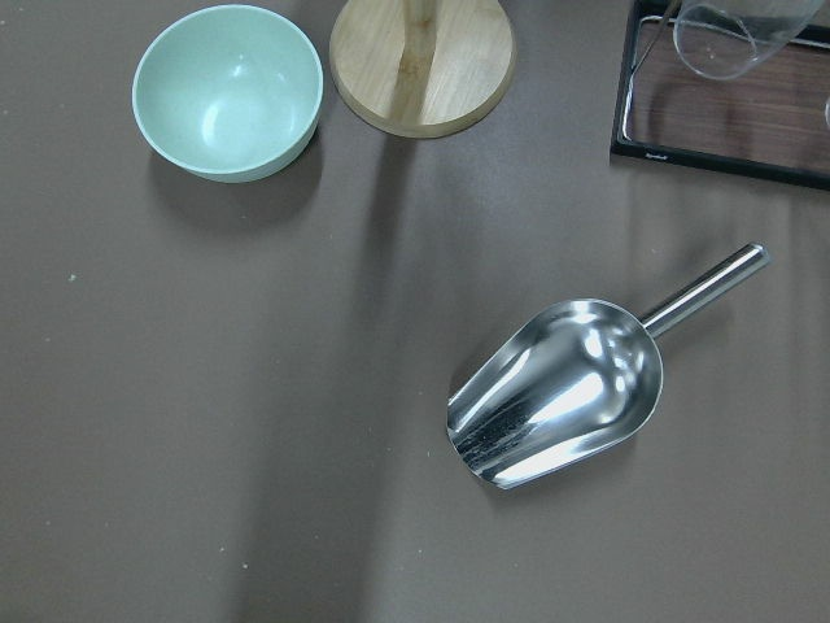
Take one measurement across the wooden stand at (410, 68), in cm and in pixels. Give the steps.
Real span ≈ 14.3 cm
Endpoints: (332, 68), (512, 68)
Span in the image = 512 - 332 = 180 px
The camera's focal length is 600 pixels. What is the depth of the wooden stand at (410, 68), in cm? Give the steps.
Depth = focal length * real span / span in the image = 600 * 14.3 / 180 = 47.7 cm
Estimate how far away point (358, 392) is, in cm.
42.9
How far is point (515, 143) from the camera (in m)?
0.471
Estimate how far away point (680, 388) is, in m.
0.426
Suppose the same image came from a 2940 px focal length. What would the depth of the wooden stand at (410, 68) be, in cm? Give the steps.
Depth = focal length * real span / span in the image = 2940 * 14.3 / 180 = 233.6 cm
